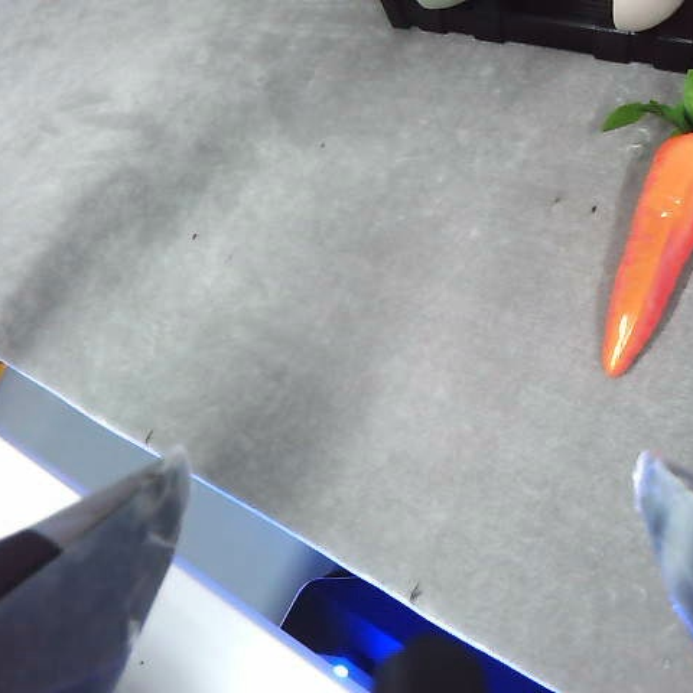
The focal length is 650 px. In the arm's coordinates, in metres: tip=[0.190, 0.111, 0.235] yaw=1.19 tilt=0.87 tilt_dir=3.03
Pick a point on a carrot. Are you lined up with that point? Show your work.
Carrot: at (685, 181)
Where the gripper would land if it went straight down: (546, 590)
Gap right in the image: about 0.094 m
Gap up in the image: about 0.199 m
Image right, in the arm's axes = (cos(yaw), sin(yaw)) = (cos(1.19), sin(1.19)) = (0.372, 0.928)
Image up, in the arm's axes = (-sin(yaw), cos(yaw)) = (-0.928, 0.372)
Move = gap right * image right + gap up * image up = 0.094 * (0.372, 0.928) + 0.199 * (-0.928, 0.372) = (-0.150, 0.161) m
Target = tip + move = (0.190, 0.111) + (-0.150, 0.161) = (0.040, 0.272) m
Length of the move = sqrt((-0.150)^2 + 0.161^2) = 0.220 m
Lined up (within 0.02 m)? 0.220 >= 0.02, so no
